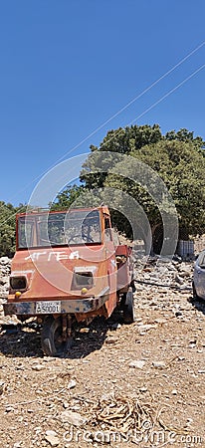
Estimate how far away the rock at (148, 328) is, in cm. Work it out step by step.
Edges: (138, 330), (156, 324)
True span ≈ 38.1 cm
Span in pixels = sqrt((156 - 138)^2 + (330 - 324)^2) = 19 px
Focal length ≈ 390 px
Distance from the camera = focal length * true span / span in pixels = 390 * 38.1 / 19 = 782.1 cm
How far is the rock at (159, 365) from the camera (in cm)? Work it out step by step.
Edges: (152, 364), (165, 364)
True span ≈ 18.3 cm
Span in pixels = 165 - 152 = 13 px
Distance from the camera = focal length * true span / span in pixels = 390 * 18.3 / 13 = 549.0 cm
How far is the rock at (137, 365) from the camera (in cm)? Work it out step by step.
Edges: (129, 363), (144, 365)
True span ≈ 22.0 cm
Span in pixels = sqrt((144 - 129)^2 + (365 - 363)^2) = 15 px
Distance from the camera = focal length * true span / span in pixels = 390 * 22.0 / 15 = 572.0 cm
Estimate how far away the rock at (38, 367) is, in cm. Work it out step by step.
Edges: (32, 369), (44, 366)
True span ≈ 17.1 cm
Span in pixels = sqrt((44 - 32)^2 + (369 - 366)^2) = 12 px
Distance from the camera = focal length * true span / span in pixels = 390 * 17.1 / 12 = 555.8 cm
